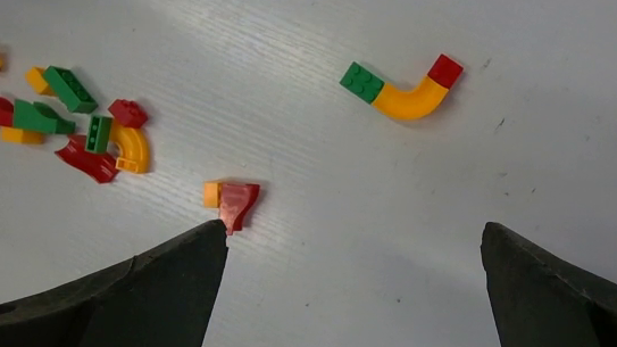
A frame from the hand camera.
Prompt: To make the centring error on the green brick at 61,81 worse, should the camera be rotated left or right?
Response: Right

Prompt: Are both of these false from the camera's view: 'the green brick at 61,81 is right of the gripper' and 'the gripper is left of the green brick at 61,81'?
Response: Yes

